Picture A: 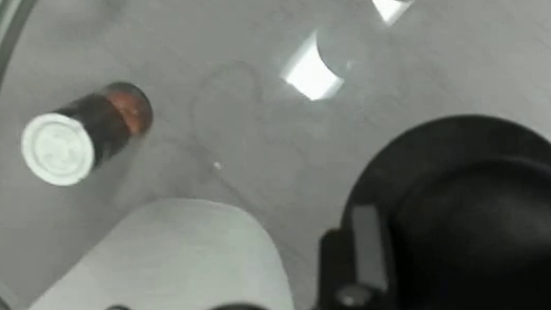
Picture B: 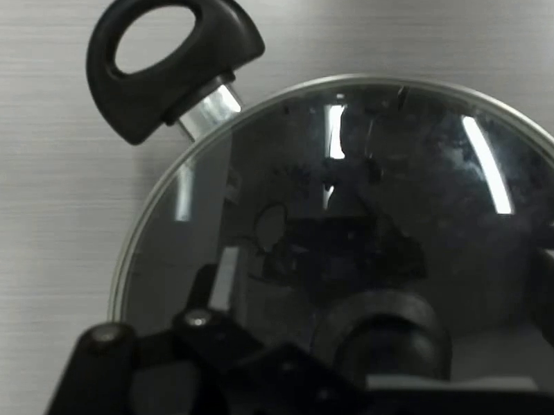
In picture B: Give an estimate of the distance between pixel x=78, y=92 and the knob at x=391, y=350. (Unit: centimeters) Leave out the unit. 26.6
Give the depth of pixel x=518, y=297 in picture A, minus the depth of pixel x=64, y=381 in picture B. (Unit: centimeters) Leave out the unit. 6.0
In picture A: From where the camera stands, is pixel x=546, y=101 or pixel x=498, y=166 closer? pixel x=498, y=166
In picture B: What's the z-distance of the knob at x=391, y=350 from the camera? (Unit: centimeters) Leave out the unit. 19.9
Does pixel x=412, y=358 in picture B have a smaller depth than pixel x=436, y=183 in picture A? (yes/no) No
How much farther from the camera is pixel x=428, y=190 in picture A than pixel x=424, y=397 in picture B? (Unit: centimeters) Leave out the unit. 6.5
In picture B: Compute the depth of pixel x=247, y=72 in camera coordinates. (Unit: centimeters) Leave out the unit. 34.2
